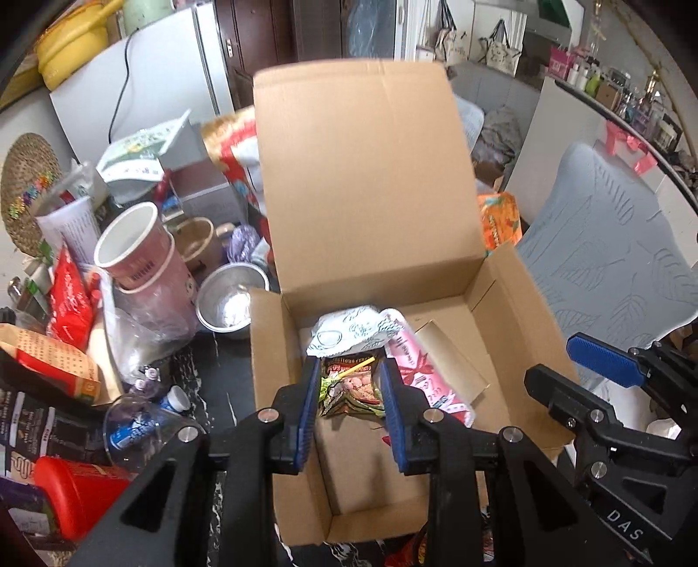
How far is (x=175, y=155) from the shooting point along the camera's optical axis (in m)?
0.27

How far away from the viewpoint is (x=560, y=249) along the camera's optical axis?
0.42m

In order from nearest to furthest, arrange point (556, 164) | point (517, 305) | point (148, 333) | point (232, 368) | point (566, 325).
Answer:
point (148, 333)
point (517, 305)
point (232, 368)
point (566, 325)
point (556, 164)

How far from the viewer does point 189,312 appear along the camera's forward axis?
27.3 centimetres

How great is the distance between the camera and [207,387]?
0.29 m

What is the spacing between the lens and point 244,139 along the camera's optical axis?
222 millimetres

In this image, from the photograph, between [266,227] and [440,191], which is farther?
[266,227]

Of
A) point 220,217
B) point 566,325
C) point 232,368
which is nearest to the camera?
point 232,368

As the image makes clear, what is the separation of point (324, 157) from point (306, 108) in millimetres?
60

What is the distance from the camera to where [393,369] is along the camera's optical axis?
0.358 ft

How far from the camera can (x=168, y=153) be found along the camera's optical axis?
0.850 ft

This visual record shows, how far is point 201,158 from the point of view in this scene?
29.1 cm

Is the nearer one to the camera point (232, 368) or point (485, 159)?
point (232, 368)

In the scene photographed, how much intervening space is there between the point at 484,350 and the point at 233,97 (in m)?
0.86

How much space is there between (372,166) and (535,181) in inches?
58.41

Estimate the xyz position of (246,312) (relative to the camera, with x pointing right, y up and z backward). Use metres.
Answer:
(-0.130, -0.023, -0.329)

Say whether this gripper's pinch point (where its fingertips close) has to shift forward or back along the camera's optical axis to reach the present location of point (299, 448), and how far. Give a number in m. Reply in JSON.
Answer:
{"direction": "back", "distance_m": 0.063}

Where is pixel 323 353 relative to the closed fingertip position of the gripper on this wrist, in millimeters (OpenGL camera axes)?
(-22, -17, -107)

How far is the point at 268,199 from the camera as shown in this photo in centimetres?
23.5

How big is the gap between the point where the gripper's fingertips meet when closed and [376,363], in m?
0.14

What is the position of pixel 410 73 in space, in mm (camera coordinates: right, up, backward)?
(72, 256, -225)

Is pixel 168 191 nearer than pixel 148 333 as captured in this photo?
No

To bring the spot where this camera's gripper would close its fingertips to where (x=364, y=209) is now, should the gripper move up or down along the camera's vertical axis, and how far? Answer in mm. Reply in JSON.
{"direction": "up", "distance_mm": 118}

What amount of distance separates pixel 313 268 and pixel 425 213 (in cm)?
12.6

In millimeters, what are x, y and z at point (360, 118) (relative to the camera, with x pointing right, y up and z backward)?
(13, 180, -230)

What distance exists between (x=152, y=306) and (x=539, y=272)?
658 millimetres

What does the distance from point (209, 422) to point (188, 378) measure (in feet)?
0.22
